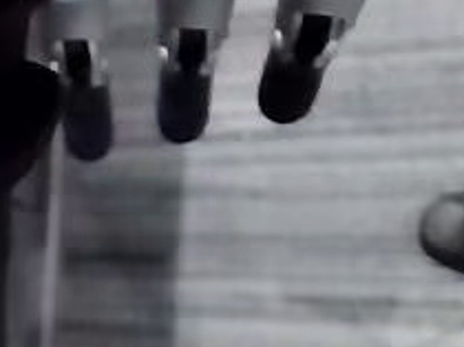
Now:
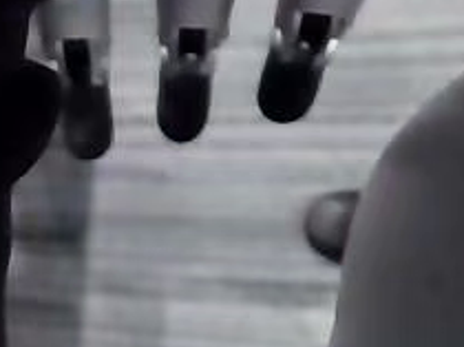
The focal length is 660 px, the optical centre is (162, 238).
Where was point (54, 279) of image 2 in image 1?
[142, 302]
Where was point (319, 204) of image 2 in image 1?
[434, 211]
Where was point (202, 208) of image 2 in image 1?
[301, 224]
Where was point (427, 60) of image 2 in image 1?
out of view
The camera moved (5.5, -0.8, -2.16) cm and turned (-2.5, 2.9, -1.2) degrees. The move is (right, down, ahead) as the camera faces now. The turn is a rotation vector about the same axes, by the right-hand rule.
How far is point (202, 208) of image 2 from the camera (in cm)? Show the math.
Match in image 1: (301, 224)
Lens distortion: small
Without the rotation = (301, 224) rotated by (2.5, -2.9, 1.2) degrees = (267, 198)
Shift in x = 267 − 202 = 65 px
Pixels from centre = 267 − 162 = 105 px
Depth = (focal length × move right − pixels from centre × move ahead) / shift = (660 × 5.5 − 105 × (-2.16)) / 65 = (3630 − (-226.8)) / 65 = 3856.8 / 65 = 59.3 cm
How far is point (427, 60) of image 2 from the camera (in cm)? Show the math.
Match in image 1: out of view, so can't triangulate
Estimated depth ≈ 53.1 cm
